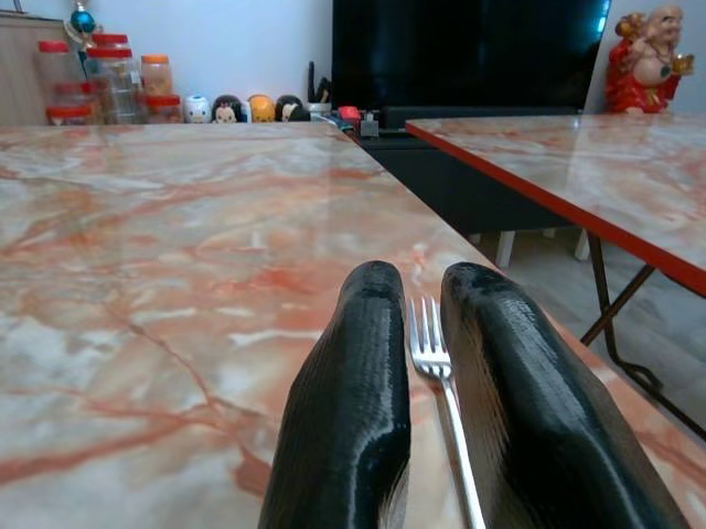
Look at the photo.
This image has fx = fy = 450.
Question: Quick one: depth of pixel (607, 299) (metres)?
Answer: Depth: 1.009 metres.

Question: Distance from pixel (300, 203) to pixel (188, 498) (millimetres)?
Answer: The distance is about 328 millimetres.

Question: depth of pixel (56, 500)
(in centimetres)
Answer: 16.5 centimetres from the camera.

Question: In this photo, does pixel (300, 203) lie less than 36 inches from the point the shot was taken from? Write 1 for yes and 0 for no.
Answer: 1

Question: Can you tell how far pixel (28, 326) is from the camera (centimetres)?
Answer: It's about 25.9 centimetres away.

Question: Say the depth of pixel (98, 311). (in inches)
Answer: Looks like 10.8 inches.

